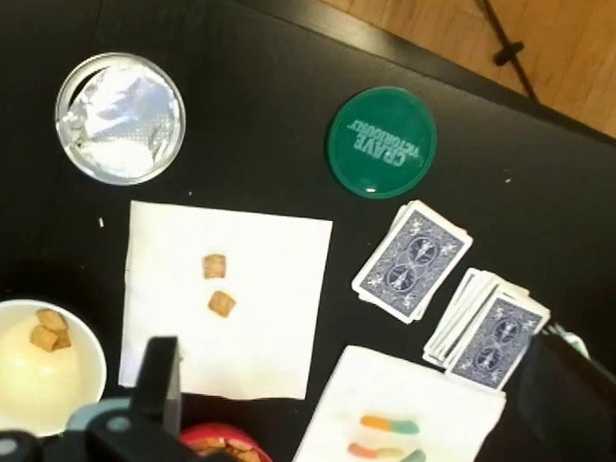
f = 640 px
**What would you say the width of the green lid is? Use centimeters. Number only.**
8.9

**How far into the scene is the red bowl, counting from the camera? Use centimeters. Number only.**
56.5

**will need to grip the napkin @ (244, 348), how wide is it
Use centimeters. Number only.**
16.5

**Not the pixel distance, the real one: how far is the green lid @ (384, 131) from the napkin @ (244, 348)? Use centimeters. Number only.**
21.7

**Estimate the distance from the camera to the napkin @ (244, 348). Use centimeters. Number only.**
56.6

